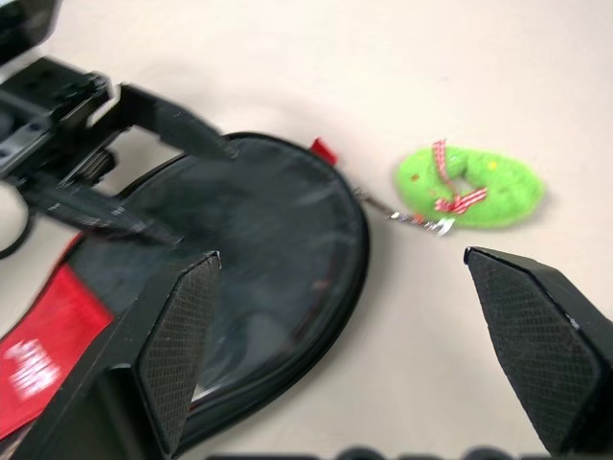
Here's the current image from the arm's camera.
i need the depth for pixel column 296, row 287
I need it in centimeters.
20.0 cm.

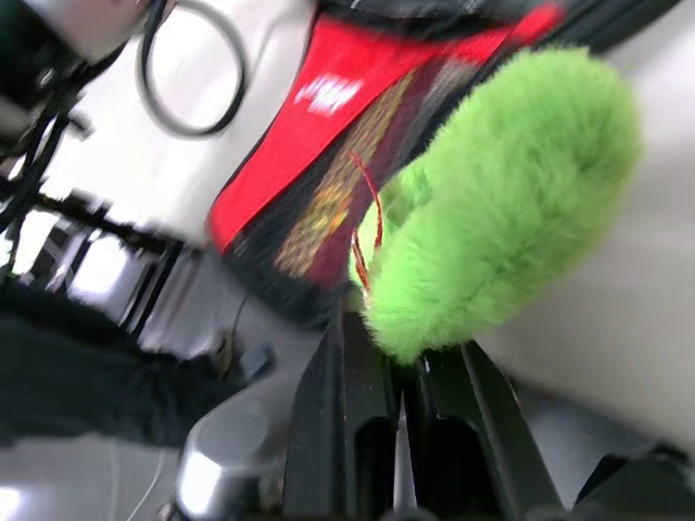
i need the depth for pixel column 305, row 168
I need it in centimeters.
20.1 cm.

